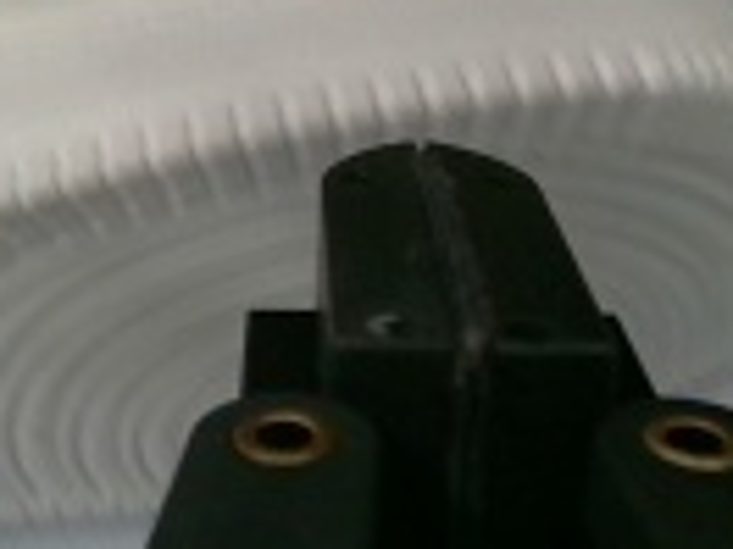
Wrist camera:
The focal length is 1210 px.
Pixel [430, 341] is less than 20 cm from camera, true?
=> Yes
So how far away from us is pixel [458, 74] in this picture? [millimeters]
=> About 124 mm.
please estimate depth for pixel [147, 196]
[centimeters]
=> Around 12.5 cm.
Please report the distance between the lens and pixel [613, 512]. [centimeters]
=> Somewhere near 7.0 cm.
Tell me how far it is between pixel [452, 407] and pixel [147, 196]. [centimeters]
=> roughly 5.7 cm
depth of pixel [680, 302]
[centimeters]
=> Around 19.2 cm.
